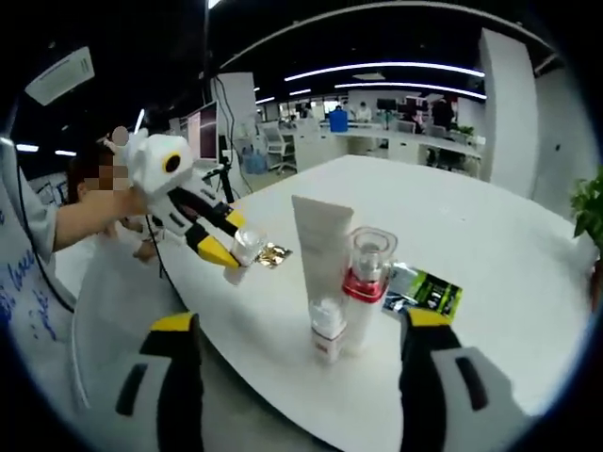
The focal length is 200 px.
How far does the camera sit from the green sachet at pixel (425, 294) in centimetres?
25.9cm
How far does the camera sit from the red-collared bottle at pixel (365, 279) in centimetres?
14.8cm
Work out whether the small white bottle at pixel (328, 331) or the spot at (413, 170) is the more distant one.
The spot at (413, 170)
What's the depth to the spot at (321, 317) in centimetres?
15.0cm
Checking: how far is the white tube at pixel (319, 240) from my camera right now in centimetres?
17.0cm
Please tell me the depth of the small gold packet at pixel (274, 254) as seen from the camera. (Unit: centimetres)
40.6cm
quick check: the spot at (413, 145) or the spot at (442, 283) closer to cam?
The spot at (442, 283)
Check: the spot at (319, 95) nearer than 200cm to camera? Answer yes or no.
No
